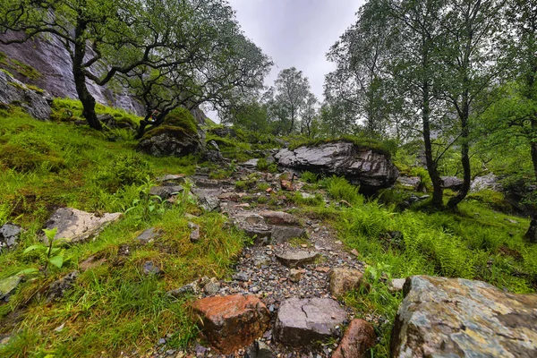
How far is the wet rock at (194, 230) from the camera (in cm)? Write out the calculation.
Edge pixels: (192, 222), (194, 242)
True span ≈ 35.4 cm
Apparent span = √((194 − 192)² + (242 − 222)²) = 20 px
Focal length ≈ 200 px
Distance = focal length × true span ÷ apparent span = 200 × 35.4 ÷ 20 = 354.0 cm
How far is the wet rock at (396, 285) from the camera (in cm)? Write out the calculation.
Edge pixels: (388, 283), (404, 283)
True span ≈ 22.3 cm
Apparent span = 404 − 388 = 16 px
Distance = focal length × true span ÷ apparent span = 200 × 22.3 ÷ 16 = 278.8 cm
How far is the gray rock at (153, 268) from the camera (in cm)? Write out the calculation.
Edge pixels: (142, 269), (161, 269)
True span ≈ 25.9 cm
Apparent span = 161 − 142 = 19 px
Distance = focal length × true span ÷ apparent span = 200 × 25.9 ÷ 19 = 272.6 cm
